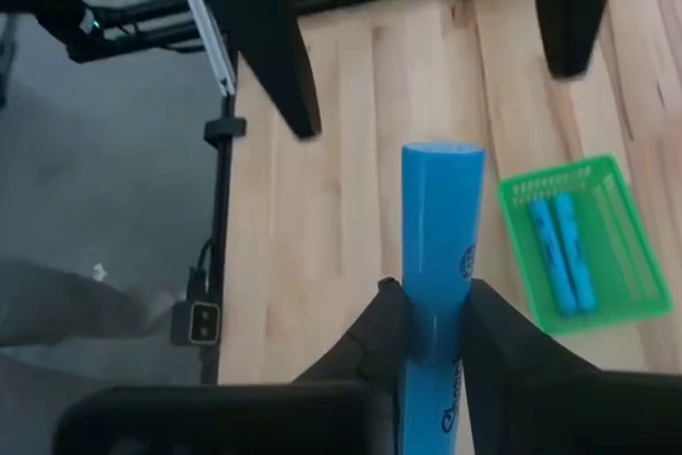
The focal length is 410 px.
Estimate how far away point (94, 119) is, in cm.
181.6
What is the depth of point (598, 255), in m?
0.407
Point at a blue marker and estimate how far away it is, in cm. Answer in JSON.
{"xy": [438, 240], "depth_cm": 8.5}
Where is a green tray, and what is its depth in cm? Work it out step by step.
Pixel: (587, 240)
Edge pixels: (558, 166), (607, 325)
Apparent size = √((607 - 558)² + (325 - 166)²) = 166 px
Physical size ≈ 15.3 cm
Distance from the camera = focal length × physical size / apparent size = 410 × 15.3 / 166 = 37.8 cm
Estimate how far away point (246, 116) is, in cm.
55.1
